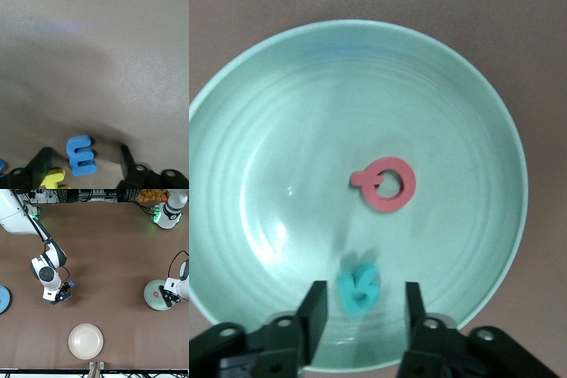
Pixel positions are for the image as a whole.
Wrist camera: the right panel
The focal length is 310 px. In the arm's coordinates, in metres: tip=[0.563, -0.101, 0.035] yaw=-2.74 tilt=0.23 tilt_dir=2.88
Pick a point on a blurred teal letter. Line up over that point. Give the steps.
Blurred teal letter: pixel (356, 288)
Where the gripper would land: (360, 279)
Error right in the image ≈ -0.002 m
Error up in the image ≈ -0.006 m
Image right, in the arm's axes = (cos(yaw), sin(yaw)) = (cos(-2.74), sin(-2.74)) = (-0.920, -0.391)
Image up, in the arm's axes = (-sin(yaw), cos(yaw)) = (0.391, -0.920)
Move = error right × image right + error up × image up = -0.002 × (-0.920, -0.391) + (-0.006) × (0.391, -0.920) = (-0.001, 0.006) m
New position = tip + move = (0.563, -0.101) + (-0.001, 0.006) = (0.562, -0.095) m
Length of the move = √((-0.001)² + 0.006²) = 0.006 m
Lined up already (within 0.02 m)? 0.006 < 0.02, so yes
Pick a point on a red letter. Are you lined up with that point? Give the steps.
Red letter: pixel (387, 183)
Where the gripper would land: (360, 279)
Error right in the image ≈ 0.020 m
Error up in the image ≈ 0.060 m
Image right, in the arm's axes = (cos(yaw), sin(yaw)) = (cos(-2.74), sin(-2.74)) = (-0.920, -0.391)
Image up, in the arm's axes = (-sin(yaw), cos(yaw)) = (0.391, -0.920)
Move = error right × image right + error up × image up = 0.020 × (-0.920, -0.391) + 0.060 × (0.391, -0.920) = (0.005, -0.063) m
New position = tip + move = (0.563, -0.101) + (0.005, -0.063) = (0.568, -0.164) m
Length of the move = √(0.005² + (-0.063)²) = 0.063 m
Lined up (within 0.02 m)? 0.063 ≥ 0.02, so no
